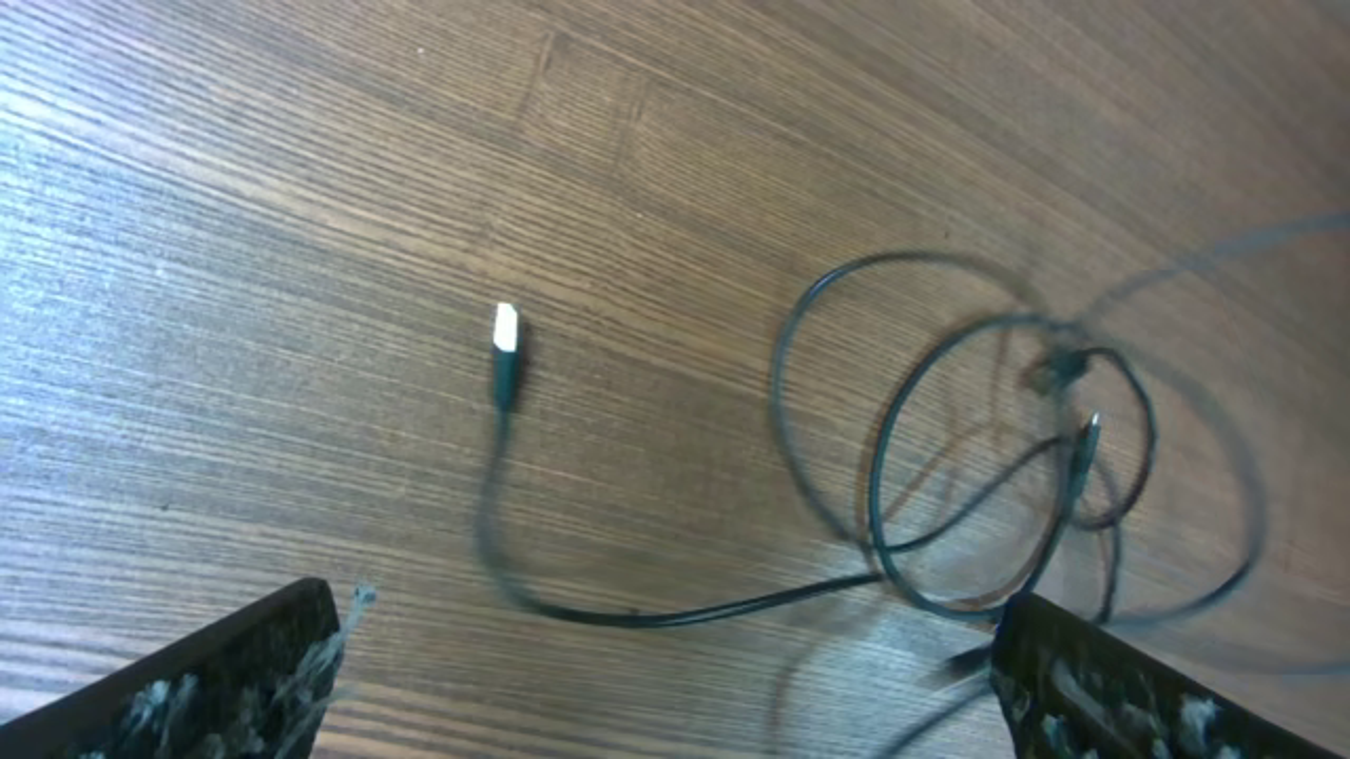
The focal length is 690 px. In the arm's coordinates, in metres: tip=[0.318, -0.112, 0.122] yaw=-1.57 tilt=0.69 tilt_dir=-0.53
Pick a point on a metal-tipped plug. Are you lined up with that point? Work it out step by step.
Metal-tipped plug: pixel (509, 346)
Where the gripper would land if lowered straight down: (506, 534)
Error right in the picture: about -0.002 m
Error up in the picture: about 0.061 m
Picture right, in the arm's axes = (cos(yaw), sin(yaw)) = (cos(-1.57), sin(-1.57)) = (0.001, -1.000)
Picture up, in the arm's axes = (-sin(yaw), cos(yaw)) = (1.000, 0.001)
Move = error right * picture right + error up * picture up = -0.002 * (0.001, -1.000) + 0.061 * (1.000, 0.001) = (0.061, 0.002) m
New position = tip + move = (0.318, -0.112) + (0.061, 0.002) = (0.379, -0.110) m
Distance to move = sqrt(0.061^2 + 0.002^2) = 0.061 m
Lined up (within 0.02 m)? 0.061 >= 0.02, so no
